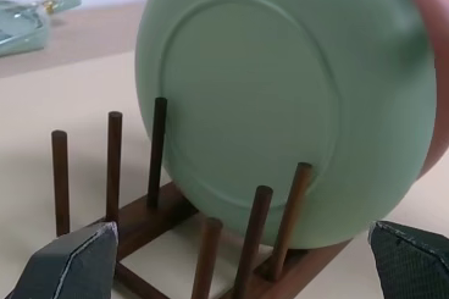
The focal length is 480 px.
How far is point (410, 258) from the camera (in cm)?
8.7
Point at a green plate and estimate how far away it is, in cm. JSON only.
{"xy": [286, 49], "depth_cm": 23.4}
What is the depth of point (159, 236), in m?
0.33
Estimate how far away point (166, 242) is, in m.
0.33
